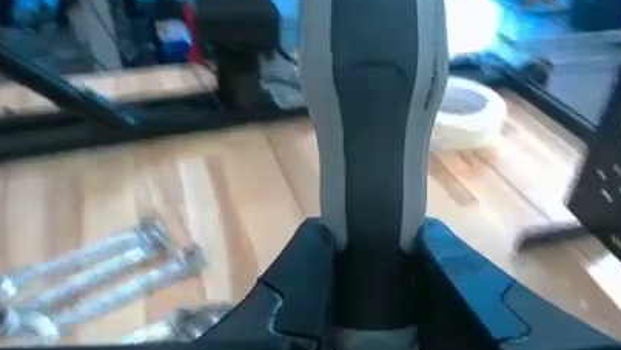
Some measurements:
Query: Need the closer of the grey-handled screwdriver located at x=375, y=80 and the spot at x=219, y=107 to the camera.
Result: the grey-handled screwdriver located at x=375, y=80
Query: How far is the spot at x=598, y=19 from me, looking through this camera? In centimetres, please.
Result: approximately 301.5 cm
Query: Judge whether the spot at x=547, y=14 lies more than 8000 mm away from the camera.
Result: no
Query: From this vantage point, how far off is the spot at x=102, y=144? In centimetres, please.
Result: approximately 53.7 cm
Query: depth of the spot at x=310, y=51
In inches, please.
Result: approximately 3.6 in
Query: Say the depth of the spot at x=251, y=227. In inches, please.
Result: approximately 17.5 in
